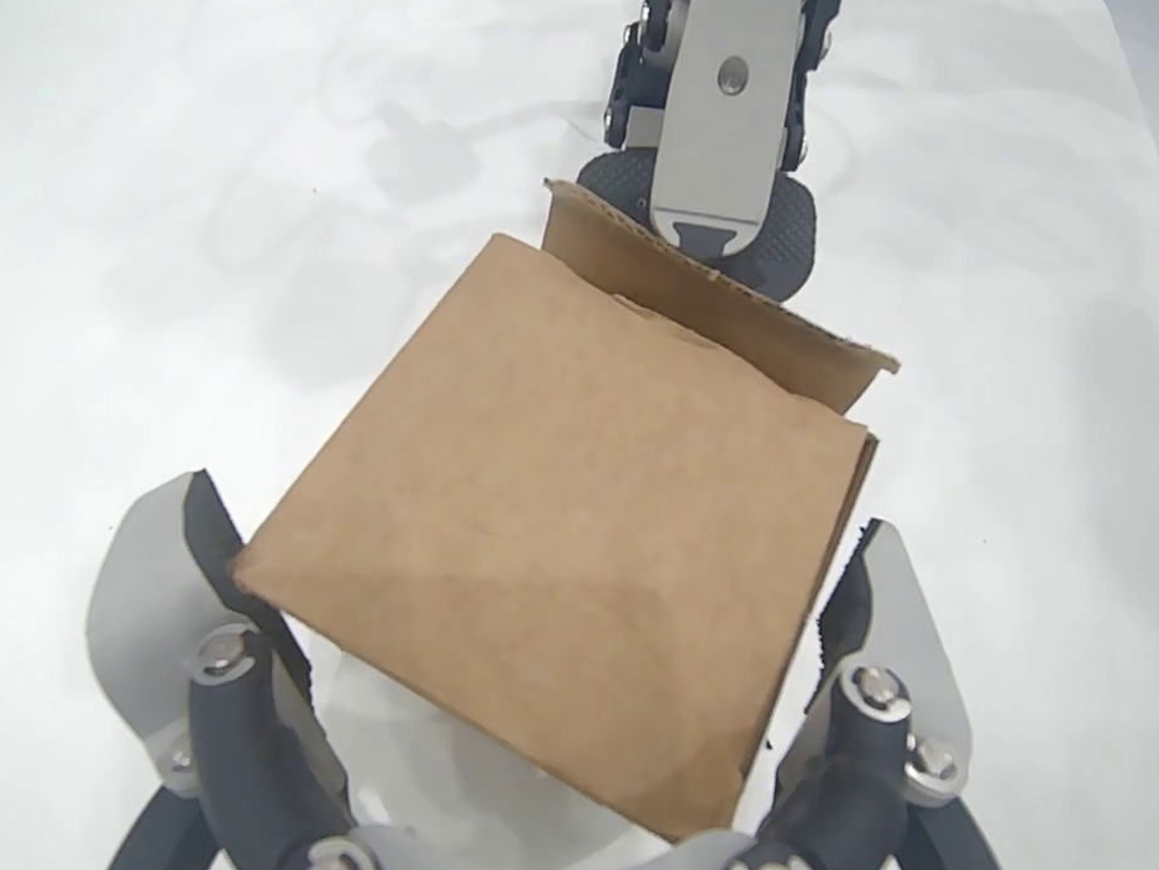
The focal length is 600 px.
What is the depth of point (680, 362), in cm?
11.1
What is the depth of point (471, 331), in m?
0.111
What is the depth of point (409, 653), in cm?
8.7
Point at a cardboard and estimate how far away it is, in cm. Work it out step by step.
Pixel: (580, 517)
Endpoints: (467, 719), (716, 272)
Span in pixels = √((716 - 467)² + (719 - 272)²) = 512 px
Actual span ≈ 8.7 cm
Depth = focal length · actual span / span in pixels = 600 · 8.7 / 512 = 10.2 cm
